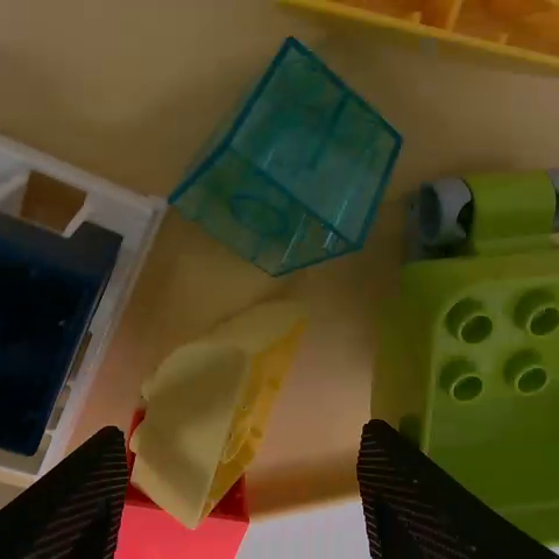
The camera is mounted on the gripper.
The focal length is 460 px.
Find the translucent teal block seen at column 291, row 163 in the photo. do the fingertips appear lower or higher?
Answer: lower
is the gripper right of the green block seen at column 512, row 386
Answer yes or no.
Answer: no
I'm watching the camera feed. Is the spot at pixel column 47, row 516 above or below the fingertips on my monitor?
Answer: below
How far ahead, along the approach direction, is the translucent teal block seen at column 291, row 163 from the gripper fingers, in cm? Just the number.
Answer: 1.6
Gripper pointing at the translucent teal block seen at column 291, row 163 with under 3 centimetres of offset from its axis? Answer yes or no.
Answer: no
